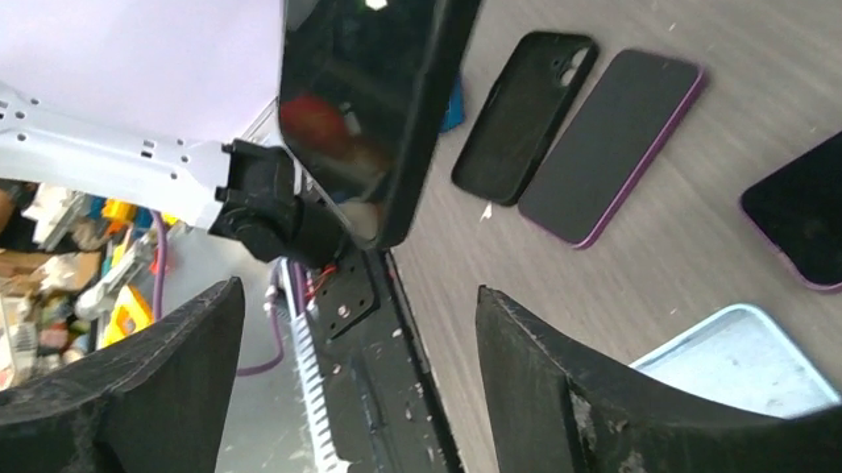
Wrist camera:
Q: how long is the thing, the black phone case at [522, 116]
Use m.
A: about 0.152 m
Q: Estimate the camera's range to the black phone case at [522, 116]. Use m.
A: about 0.470 m
